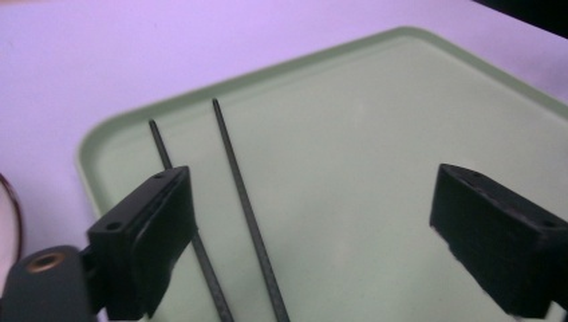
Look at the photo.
Estimate how far point column 318, row 61 lies from point column 260, row 36 in the physical scene. (Unit: centimeters) Number only.

7.7

Point column 517, row 77 is how far from the camera, in centimeters? Number only.

32.6

Need depth of point column 318, row 61 from the camera. (Unit: centimeters) Number only.

28.5

I need the depth offset of point column 260, row 36 relative to point column 164, row 258, please. (Unit: centimeters) Number only.

24.6

I'd like the distance from the camera to point column 106, row 294. (Unit: centimeters) Number only.

6.1

Can you tell me whether point column 304, row 244 or point column 544, row 112 is closer to the camera?

point column 304, row 244

So how far is point column 106, row 294 from point column 304, row 244, in centimeters? Number only.

11.7

